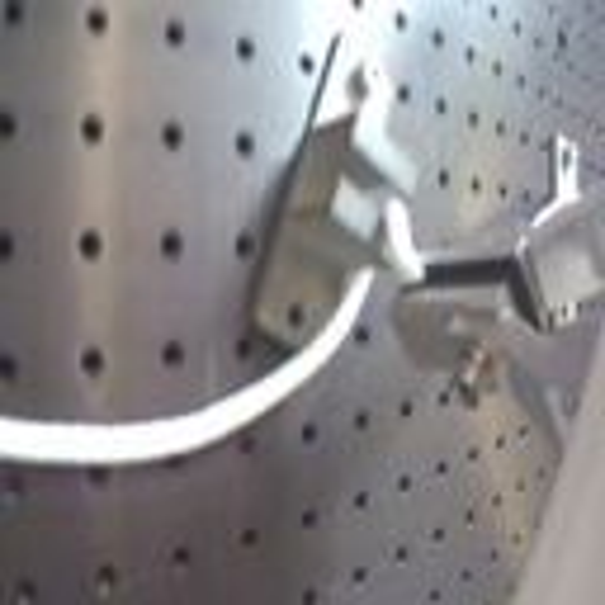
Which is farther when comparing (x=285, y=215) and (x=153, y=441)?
(x=285, y=215)

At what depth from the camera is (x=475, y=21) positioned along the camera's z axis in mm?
225

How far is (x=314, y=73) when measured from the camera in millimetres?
169

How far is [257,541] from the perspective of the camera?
0.528 feet

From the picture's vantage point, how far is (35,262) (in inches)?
4.65

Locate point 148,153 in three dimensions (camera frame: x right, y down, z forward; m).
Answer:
(-0.045, -0.033, 0.136)

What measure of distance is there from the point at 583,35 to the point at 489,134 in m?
0.166

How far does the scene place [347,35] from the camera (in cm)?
17.2

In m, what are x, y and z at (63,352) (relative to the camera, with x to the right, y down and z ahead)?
(-0.066, 0.009, 0.123)

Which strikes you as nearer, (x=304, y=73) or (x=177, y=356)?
(x=177, y=356)

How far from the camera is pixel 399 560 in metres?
0.206

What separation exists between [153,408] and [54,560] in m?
0.045

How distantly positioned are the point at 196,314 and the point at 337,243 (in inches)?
1.87

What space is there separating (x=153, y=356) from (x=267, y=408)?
0.041 m

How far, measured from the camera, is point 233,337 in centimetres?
15.4

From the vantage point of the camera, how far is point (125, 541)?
0.134m

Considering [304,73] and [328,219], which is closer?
[328,219]

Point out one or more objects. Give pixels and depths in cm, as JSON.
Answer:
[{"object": "clip", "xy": [337, 200], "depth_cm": 14.2}]
